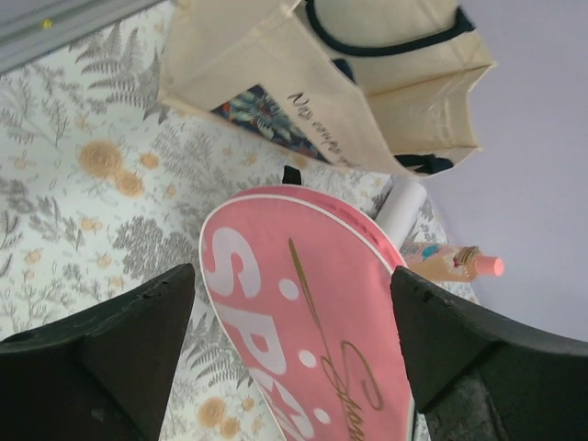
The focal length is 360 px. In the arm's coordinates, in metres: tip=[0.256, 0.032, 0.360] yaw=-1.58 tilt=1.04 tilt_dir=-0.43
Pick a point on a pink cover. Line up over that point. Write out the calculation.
Pink cover: at (299, 265)
Where the gripper would land: (126, 246)
Offset right in the picture: about 0.082 m
Offset up in the picture: about -0.009 m
Picture right, in the arm's axes = (cos(yaw), sin(yaw)) = (cos(-1.58), sin(-1.58)) = (-0.009, -1.000)
Picture up, in the arm's axes = (-sin(yaw), cos(yaw)) = (1.000, -0.009)
Move = offset right * picture right + offset up * picture up = 0.082 * (-0.009, -1.000) + (-0.009) * (1.000, -0.009) = (-0.010, -0.082) m
New position = tip + move = (0.256, 0.032) + (-0.010, -0.082) = (0.246, -0.050) m
Distance to move = sqrt((-0.010)^2 + (-0.082)^2) = 0.083 m
Lined up already (within 0.02 m)? 0.083 >= 0.02, so no
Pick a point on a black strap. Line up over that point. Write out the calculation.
Black strap: at (462, 25)
Where the gripper would land: (126, 246)
Offset right in the picture: about 0.296 m
Offset up in the picture: about 0.259 m
Picture right, in the arm's axes = (cos(yaw), sin(yaw)) = (cos(-1.58), sin(-1.58)) = (-0.009, -1.000)
Picture up, in the arm's axes = (-sin(yaw), cos(yaw)) = (1.000, -0.009)
Move = offset right * picture right + offset up * picture up = 0.296 * (-0.009, -1.000) + 0.259 * (1.000, -0.009) = (0.256, -0.298) m
New position = tip + move = (0.256, 0.032) + (0.256, -0.298) = (0.512, -0.266) m
Distance to move = sqrt(0.256^2 + (-0.298)^2) = 0.393 m
Lined up already (within 0.02 m)? 0.393 >= 0.02, so no
